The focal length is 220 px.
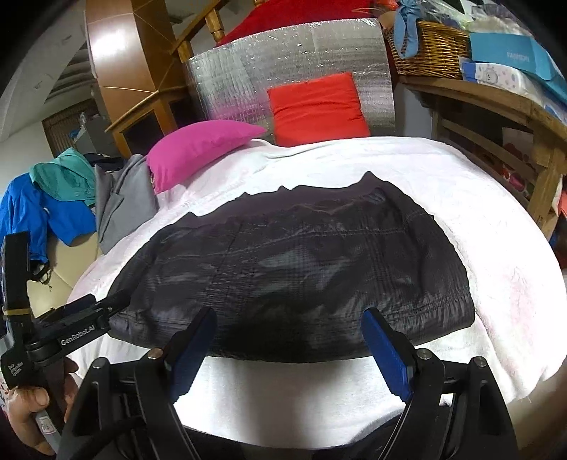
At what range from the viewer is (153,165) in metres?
0.57

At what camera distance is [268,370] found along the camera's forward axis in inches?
8.15

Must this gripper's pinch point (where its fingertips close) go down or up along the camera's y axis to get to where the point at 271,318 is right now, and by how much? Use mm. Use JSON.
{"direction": "down", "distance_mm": 27}

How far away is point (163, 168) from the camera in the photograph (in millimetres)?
558

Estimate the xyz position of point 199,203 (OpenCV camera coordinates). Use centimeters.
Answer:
(-25.1, -13.1, 58.9)

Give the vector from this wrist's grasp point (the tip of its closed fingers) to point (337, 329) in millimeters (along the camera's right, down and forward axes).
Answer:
(43, 32, 44)

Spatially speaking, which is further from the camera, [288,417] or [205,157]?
[205,157]

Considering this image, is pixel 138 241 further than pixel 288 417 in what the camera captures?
Yes

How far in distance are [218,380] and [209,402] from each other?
2.9 cm

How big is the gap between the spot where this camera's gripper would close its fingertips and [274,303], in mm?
77

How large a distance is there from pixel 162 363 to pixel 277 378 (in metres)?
0.17

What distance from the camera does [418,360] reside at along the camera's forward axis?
6.4 cm

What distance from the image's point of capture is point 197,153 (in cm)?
58.3

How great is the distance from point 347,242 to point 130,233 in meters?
0.71

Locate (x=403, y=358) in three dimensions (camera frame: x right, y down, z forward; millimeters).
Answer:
(44, 41, 66)

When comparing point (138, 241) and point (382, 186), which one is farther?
point (138, 241)

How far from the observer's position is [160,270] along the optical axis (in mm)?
293

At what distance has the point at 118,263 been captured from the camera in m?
0.48

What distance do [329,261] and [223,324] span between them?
125 millimetres

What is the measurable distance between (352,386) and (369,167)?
48.1 cm

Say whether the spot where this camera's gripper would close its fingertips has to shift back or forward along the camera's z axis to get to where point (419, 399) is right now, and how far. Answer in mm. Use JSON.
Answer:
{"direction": "back", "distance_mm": 84}

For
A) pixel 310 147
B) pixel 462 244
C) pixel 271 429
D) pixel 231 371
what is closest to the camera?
pixel 271 429

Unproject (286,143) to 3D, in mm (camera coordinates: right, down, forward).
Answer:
(3, -424, 807)

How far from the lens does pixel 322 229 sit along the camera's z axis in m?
0.26

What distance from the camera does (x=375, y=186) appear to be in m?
0.32

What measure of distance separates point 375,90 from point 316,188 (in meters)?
0.85

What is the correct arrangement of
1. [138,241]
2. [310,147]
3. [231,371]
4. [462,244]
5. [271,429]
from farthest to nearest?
[310,147], [138,241], [462,244], [231,371], [271,429]
